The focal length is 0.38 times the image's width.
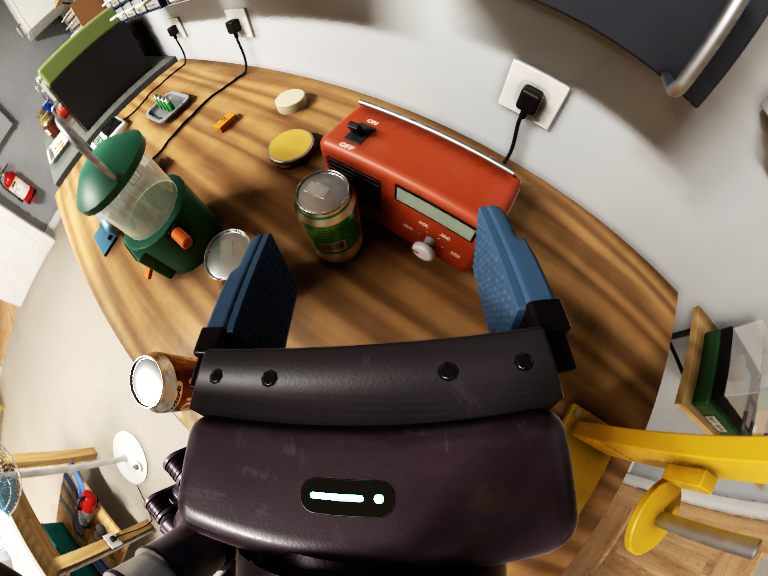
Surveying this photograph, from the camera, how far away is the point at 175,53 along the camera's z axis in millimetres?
604

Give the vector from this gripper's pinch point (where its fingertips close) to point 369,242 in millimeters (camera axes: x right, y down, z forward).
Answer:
(-16, -44, 258)

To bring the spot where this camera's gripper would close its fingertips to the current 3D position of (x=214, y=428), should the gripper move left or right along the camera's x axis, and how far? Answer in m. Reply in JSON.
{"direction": "left", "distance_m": 0.039}

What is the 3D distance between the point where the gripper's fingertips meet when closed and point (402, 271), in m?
0.247

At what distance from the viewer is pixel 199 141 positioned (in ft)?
1.516

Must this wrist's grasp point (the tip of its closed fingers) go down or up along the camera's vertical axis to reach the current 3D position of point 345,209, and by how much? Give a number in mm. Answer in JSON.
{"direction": "up", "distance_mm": 59}

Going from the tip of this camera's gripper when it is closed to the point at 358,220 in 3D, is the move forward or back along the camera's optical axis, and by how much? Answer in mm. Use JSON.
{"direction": "forward", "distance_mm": 188}

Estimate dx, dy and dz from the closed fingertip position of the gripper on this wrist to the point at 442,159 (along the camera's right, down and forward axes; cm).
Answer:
(6.4, -11.7, 14.9)

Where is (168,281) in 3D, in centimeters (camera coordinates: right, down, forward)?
(-34.0, -1.0, 37.3)

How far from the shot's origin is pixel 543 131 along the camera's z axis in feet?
1.143

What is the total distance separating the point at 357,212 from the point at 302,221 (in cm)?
6.0

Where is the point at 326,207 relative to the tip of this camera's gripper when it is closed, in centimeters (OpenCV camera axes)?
(-5.2, -6.0, 13.9)

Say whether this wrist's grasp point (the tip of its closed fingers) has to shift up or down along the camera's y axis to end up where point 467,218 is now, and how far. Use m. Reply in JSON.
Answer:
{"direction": "up", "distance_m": 0.049}

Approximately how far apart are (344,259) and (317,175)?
0.116 meters

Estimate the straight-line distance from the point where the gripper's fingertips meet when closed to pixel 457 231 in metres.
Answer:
0.181

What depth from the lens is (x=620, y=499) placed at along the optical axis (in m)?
0.847

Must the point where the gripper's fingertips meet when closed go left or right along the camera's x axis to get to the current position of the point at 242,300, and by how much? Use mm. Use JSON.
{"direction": "left", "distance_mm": 47}

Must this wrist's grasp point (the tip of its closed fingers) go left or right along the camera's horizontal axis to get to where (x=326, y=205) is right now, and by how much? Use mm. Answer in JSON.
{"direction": "left", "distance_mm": 52}

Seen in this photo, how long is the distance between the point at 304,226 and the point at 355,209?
0.056m

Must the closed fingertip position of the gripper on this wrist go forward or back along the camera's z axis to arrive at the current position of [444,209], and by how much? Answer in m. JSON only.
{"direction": "forward", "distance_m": 0.142}
